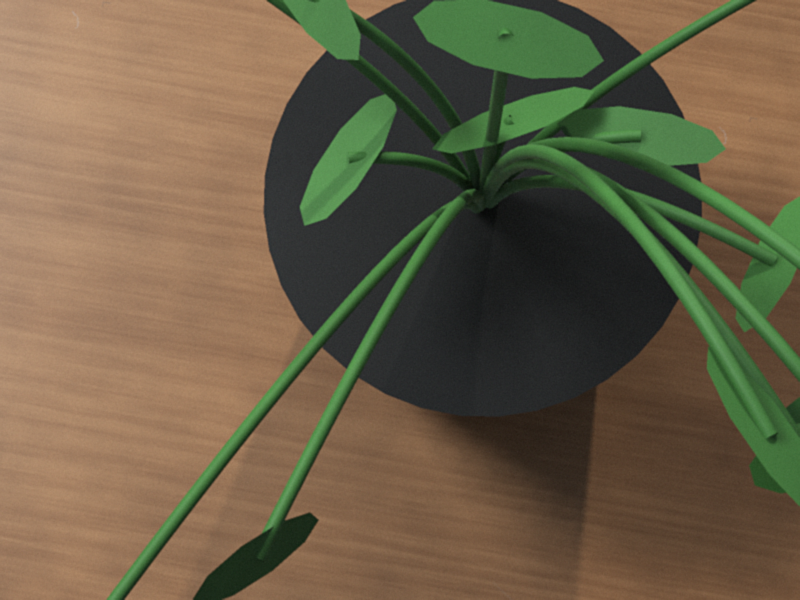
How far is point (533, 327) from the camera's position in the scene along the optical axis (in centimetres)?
93.1

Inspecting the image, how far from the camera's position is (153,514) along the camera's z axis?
1056 mm

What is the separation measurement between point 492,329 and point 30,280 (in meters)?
0.23

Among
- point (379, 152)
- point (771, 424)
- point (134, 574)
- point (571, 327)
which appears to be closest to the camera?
point (771, 424)

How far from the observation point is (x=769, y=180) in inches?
42.42

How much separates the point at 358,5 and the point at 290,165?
0.544 ft

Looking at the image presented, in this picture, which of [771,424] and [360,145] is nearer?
[771,424]

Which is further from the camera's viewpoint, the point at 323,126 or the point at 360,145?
the point at 323,126

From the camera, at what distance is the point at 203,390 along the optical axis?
3.490 ft

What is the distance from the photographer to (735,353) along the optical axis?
0.67 m

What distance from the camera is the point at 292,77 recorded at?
108.4 centimetres

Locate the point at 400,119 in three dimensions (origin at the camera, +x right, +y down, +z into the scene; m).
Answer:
(0.000, -0.062, 0.943)

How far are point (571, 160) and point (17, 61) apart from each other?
0.41m

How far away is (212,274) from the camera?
3.515 ft

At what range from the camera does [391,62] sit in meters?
0.95

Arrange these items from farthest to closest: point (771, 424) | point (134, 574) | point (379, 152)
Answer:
point (379, 152), point (134, 574), point (771, 424)

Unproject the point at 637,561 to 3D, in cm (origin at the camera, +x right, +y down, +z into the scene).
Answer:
(9.1, 10.0, 105.3)

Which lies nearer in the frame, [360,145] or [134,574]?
[134,574]

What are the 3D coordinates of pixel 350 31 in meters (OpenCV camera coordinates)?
(-0.014, -0.077, 0.790)

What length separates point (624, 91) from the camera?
0.94 m

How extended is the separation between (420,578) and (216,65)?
217 mm

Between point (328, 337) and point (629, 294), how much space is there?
0.18 metres

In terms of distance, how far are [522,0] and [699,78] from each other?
155mm
